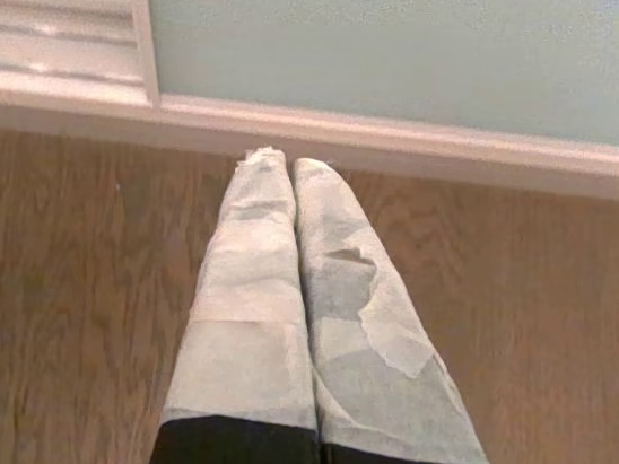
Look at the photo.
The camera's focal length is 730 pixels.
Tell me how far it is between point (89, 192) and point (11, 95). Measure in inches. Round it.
4 in.
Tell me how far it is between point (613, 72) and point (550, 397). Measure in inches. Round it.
12 in.
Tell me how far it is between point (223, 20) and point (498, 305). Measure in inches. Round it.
15 in.
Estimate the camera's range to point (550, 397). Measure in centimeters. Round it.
69 cm.
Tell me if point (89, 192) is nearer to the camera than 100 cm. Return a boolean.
True
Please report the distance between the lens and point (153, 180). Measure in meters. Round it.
0.68 m.
